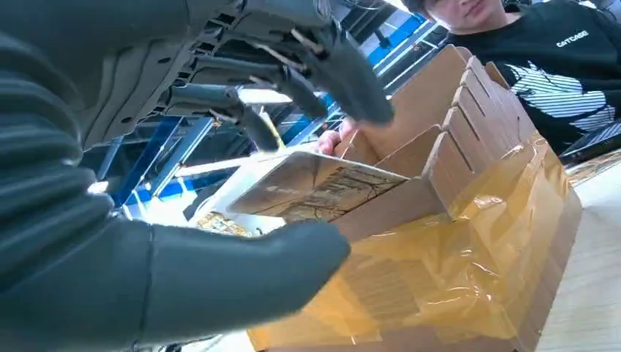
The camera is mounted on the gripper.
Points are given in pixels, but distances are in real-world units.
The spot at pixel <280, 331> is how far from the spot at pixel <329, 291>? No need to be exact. 6 cm
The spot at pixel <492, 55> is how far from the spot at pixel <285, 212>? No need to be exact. 67 cm
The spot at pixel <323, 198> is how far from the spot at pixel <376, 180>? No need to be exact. 2 cm
